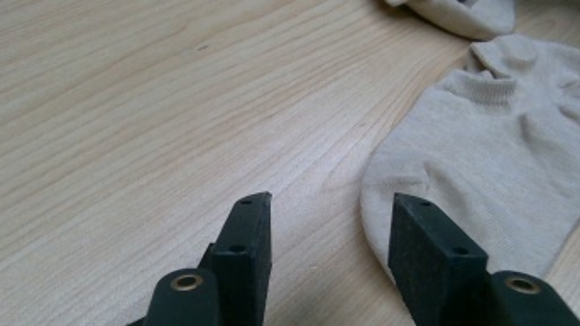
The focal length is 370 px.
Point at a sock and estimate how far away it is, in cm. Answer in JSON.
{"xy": [497, 149], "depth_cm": 16.7}
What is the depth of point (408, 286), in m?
0.090
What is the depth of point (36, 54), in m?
0.186
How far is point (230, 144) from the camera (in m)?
0.164
